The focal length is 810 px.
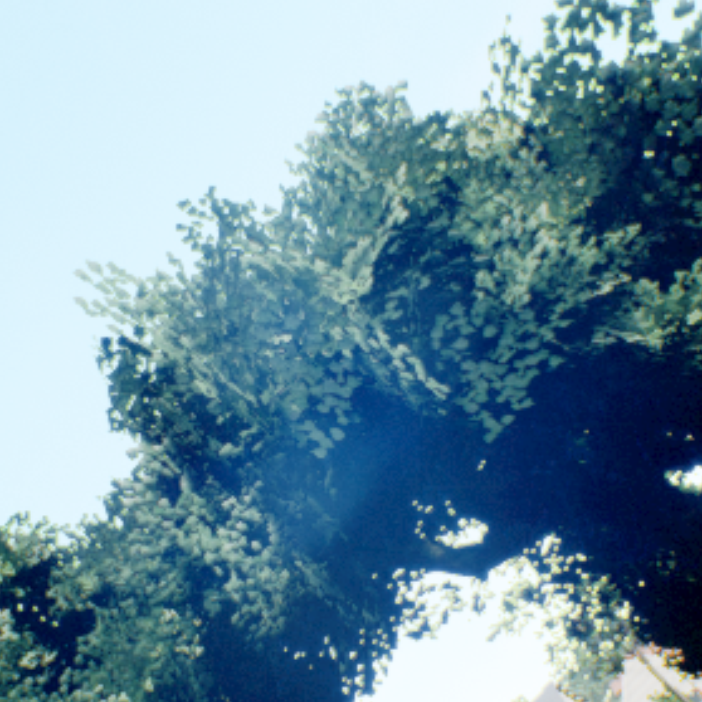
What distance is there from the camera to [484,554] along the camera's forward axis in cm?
2590

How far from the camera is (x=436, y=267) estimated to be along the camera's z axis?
60.8 ft

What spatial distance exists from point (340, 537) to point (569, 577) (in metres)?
32.8

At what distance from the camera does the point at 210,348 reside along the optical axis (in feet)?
51.8

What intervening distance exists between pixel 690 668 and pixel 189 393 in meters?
36.8

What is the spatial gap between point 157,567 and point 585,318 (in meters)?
12.7

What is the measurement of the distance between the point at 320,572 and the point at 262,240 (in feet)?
48.2

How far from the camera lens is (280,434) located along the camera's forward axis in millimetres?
18186

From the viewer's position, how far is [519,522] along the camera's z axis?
19.0 metres

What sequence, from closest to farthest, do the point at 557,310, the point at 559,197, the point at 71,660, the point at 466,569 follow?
the point at 557,310 < the point at 559,197 < the point at 466,569 < the point at 71,660

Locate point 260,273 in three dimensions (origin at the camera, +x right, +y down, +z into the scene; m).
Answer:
(-2.15, -1.71, 18.43)

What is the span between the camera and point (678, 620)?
140 ft

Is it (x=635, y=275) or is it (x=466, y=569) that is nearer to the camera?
(x=635, y=275)

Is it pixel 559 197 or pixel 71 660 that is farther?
pixel 71 660

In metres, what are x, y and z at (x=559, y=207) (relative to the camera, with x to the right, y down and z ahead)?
(4.45, -3.04, 18.34)

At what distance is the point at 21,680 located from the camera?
3950 centimetres

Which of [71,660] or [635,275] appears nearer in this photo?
[635,275]

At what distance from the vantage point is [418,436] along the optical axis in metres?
17.8

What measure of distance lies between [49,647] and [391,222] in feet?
102

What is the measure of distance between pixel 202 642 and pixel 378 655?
44.6 feet

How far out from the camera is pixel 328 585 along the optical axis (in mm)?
20010

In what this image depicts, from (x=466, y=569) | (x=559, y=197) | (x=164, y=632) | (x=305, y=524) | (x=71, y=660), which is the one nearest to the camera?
(x=559, y=197)

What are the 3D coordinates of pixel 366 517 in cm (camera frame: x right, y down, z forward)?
(35, 512, 2422)
